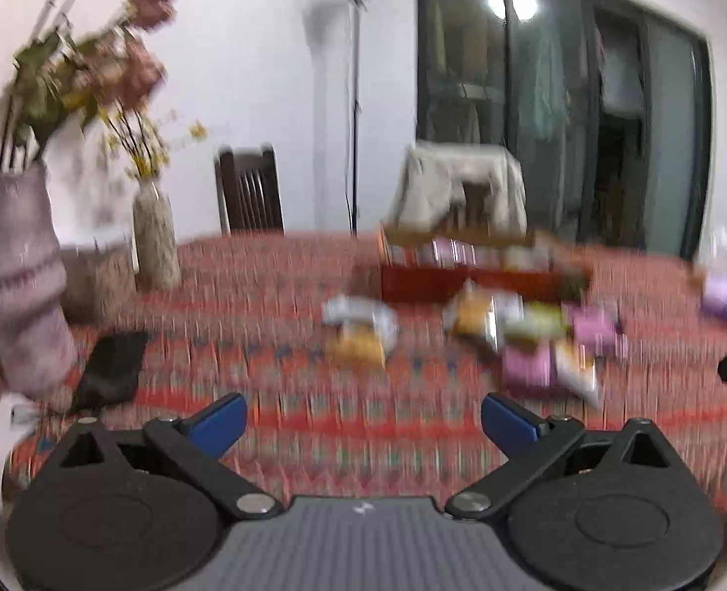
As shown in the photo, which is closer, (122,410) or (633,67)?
(122,410)

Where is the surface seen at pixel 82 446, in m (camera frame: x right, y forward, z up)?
(-0.074, 0.069, -0.039)

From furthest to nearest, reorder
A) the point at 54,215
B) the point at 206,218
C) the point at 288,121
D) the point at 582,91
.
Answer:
the point at 582,91 > the point at 288,121 > the point at 206,218 > the point at 54,215

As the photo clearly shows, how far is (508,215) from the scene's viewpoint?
1.403m

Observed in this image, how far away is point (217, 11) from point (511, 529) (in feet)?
3.929

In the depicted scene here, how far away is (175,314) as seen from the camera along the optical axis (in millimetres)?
465

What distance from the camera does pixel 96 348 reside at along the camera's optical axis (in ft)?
1.157

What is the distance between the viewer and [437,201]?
1.425 meters

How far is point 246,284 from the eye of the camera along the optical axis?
573mm

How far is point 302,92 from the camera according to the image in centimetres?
167.0

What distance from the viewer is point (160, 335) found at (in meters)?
0.409

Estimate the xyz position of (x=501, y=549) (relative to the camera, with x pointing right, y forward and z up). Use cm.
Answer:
(2.2, 4.5, -3.9)

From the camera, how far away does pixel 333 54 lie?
1.760 m

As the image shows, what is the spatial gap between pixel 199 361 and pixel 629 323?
0.597 meters

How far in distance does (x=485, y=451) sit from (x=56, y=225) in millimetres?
630

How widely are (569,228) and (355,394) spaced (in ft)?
8.030

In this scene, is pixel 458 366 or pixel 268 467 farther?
pixel 458 366

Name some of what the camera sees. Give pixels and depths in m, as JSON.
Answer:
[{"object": "orange cardboard box", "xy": [466, 282], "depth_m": 0.481}, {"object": "black phone", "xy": [111, 365], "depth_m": 0.328}]
